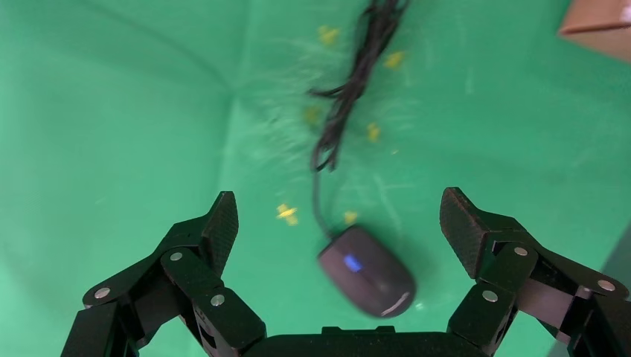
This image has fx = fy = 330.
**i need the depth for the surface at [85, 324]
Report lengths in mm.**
76 millimetres.

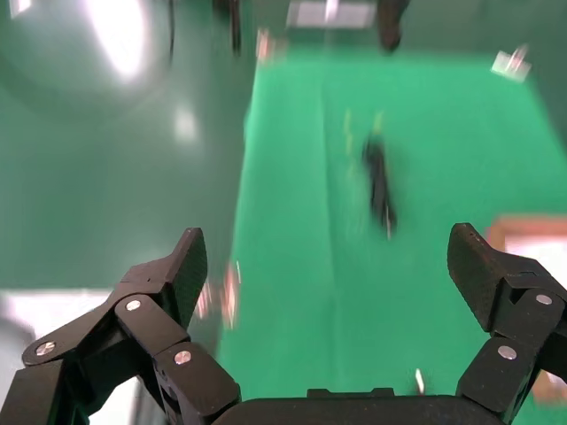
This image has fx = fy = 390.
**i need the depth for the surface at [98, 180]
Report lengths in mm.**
673 millimetres.

